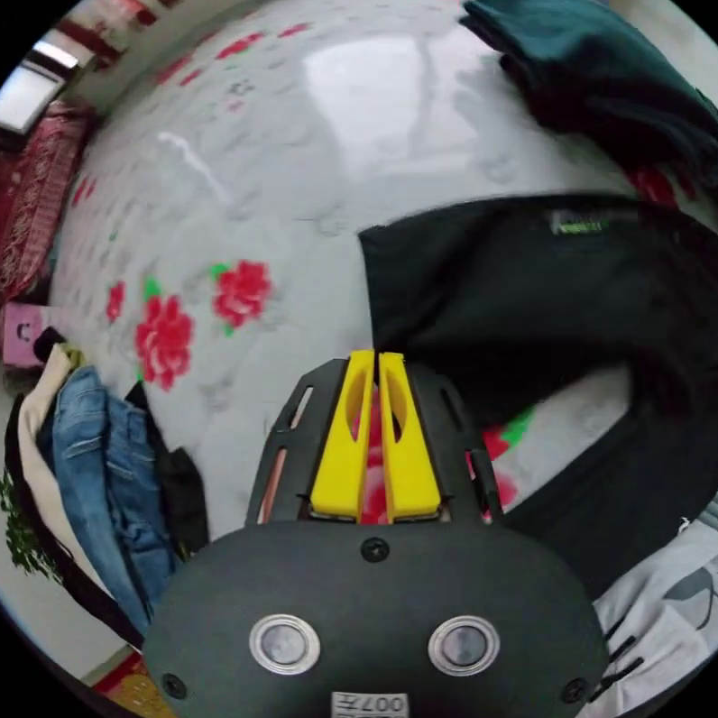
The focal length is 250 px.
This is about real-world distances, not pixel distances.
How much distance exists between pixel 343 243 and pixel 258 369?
145 mm

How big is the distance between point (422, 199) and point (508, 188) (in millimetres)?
92

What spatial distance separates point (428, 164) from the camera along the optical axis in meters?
0.205

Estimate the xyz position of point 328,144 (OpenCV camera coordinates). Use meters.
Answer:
(-0.039, -0.239, 0.224)

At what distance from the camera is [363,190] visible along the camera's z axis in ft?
0.715

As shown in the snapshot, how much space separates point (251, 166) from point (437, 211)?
23.1cm

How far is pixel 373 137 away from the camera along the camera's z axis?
8.45 inches

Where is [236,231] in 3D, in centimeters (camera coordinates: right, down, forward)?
(-13.8, -13.9, 24.4)

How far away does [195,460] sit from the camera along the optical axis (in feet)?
0.862

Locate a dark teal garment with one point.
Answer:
[594, 67]

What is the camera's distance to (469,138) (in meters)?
0.196

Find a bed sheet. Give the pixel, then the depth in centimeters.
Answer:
(243, 183), 24.4 centimeters

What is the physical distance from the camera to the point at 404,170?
21.0 centimetres

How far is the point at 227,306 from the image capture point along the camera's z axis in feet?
0.809

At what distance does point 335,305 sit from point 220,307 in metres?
0.131

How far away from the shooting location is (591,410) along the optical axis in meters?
0.181
